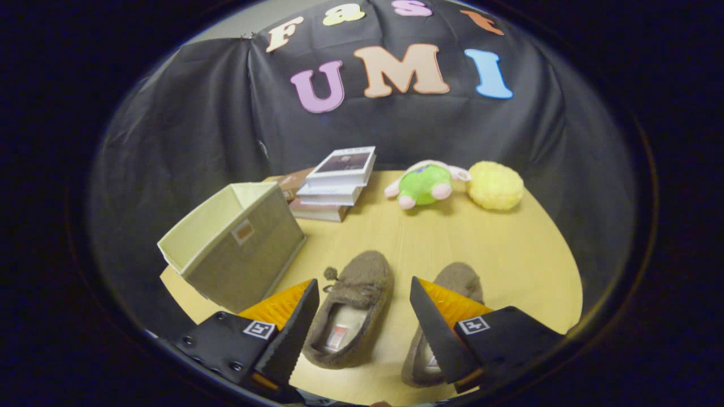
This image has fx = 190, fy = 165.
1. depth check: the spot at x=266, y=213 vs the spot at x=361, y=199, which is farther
the spot at x=361, y=199
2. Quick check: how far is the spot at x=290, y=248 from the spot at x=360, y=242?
approx. 0.158 m
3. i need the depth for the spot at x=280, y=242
approx. 0.349 m
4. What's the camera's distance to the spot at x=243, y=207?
approx. 0.419 m
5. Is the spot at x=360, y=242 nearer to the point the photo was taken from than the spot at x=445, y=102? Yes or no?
yes
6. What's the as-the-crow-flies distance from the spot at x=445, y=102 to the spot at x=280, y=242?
approx. 0.809 m
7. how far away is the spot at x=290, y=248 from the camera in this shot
approx. 0.384 m
